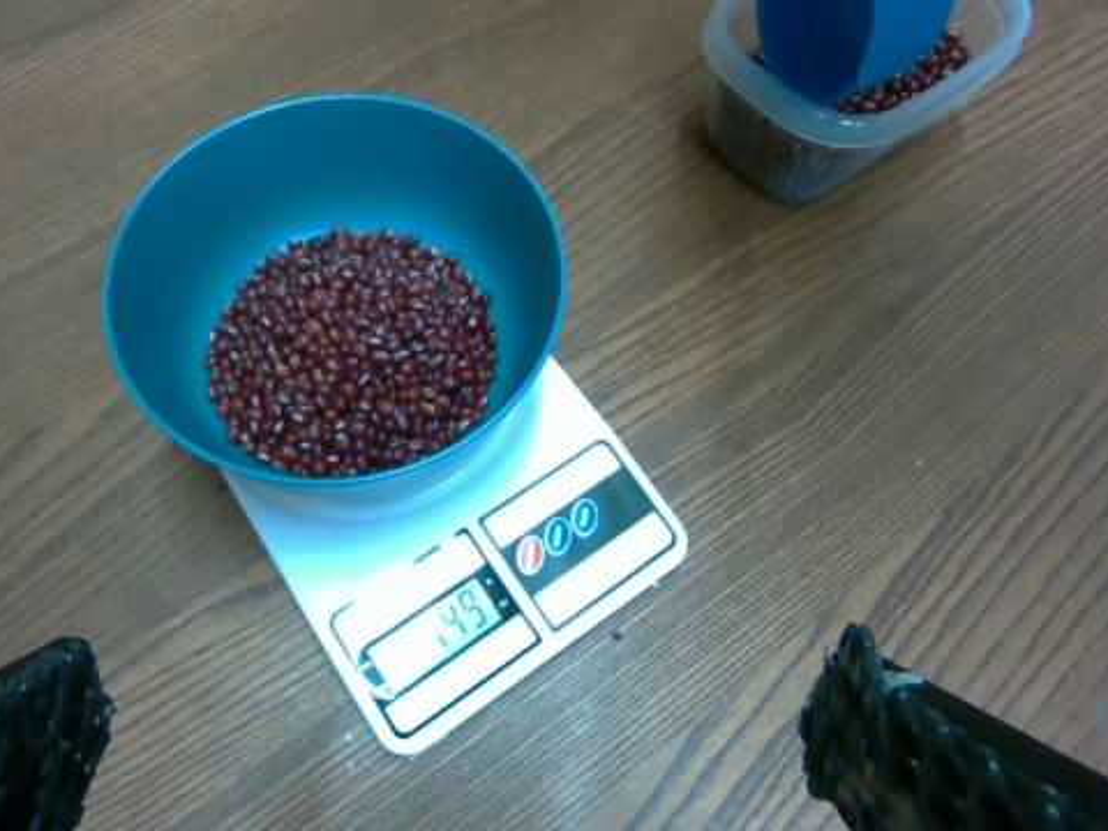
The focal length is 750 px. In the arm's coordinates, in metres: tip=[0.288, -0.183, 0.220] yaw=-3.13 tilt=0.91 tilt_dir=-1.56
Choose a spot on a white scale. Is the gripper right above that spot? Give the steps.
White scale: pixel (460, 569)
Where the gripper would land: (460, 750)
Gap right in the image ≈ -0.001 m
Gap up in the image ≈ 0.068 m
Image right, in the arm's axes = (cos(yaw), sin(yaw)) = (cos(-3.13), sin(-3.13)) = (-1.000, -0.012)
Image up, in the arm's axes = (-sin(yaw), cos(yaw)) = (0.012, -1.000)
Move = gap right × image right + gap up × image up = -0.001 × (-1.000, -0.012) + 0.068 × (0.012, -1.000) = (0.002, -0.068) m
New position = tip + move = (0.288, -0.183) + (0.002, -0.068) = (0.290, -0.251) m
Distance to move = √(0.002² + (-0.068)²) = 0.068 m
Lined up (within 0.02 m)? 0.068 ≥ 0.02, so no
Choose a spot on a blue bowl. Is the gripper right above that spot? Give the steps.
Blue bowl: pixel (368, 162)
Where the gripper would land: (460, 750)
Gap right in the image ≈ -0.044 m
Gap up in the image ≈ 0.231 m
Image right, in the arm's axes = (cos(yaw), sin(yaw)) = (cos(-3.13), sin(-3.13)) = (-1.000, -0.012)
Image up, in the arm's axes = (-sin(yaw), cos(yaw)) = (0.012, -1.000)
Move = gap right × image right + gap up × image up = -0.044 × (-1.000, -0.012) + 0.231 × (0.012, -1.000) = (0.047, -0.230) m
New position = tip + move = (0.288, -0.183) + (0.047, -0.230) = (0.335, -0.413) m
Distance to move = √(0.047² + (-0.230)²) = 0.235 m
Lined up (within 0.02 m)? 0.235 ≥ 0.02, so no
